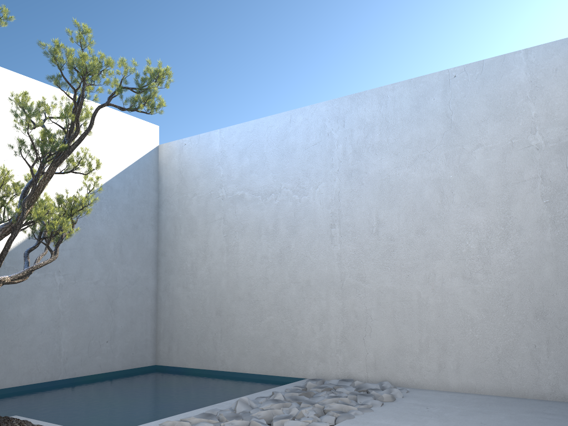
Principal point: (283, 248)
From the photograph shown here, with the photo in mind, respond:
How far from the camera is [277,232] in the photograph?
16.9 ft

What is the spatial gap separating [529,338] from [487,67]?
2.23 m

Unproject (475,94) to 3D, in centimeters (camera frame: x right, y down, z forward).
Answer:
(161, -130, 413)

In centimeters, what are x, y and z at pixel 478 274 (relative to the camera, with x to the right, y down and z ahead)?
(159, 21, 400)

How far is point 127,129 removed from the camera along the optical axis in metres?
5.86

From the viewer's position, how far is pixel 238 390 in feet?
14.8

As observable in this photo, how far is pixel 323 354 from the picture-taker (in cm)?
472

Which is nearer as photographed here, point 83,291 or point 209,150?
point 83,291

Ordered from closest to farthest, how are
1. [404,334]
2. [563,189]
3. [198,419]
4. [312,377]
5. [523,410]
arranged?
[198,419] → [523,410] → [563,189] → [404,334] → [312,377]

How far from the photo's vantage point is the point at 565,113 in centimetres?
375

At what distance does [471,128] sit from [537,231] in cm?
101

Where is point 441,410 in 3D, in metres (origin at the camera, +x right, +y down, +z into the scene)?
(1.08, 1.12, 3.37)

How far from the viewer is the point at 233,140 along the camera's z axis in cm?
557

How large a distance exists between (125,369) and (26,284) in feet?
4.93

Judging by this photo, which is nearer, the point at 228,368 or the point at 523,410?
the point at 523,410

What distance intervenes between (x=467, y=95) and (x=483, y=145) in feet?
1.52

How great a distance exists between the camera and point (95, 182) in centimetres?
362

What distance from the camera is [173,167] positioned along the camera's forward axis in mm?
6078

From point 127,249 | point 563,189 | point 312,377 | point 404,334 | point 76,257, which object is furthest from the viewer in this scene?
point 127,249

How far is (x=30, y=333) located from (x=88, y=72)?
280cm

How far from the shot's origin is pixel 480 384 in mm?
3929

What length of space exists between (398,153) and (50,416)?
3.56m

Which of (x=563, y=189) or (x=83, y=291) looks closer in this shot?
(x=563, y=189)
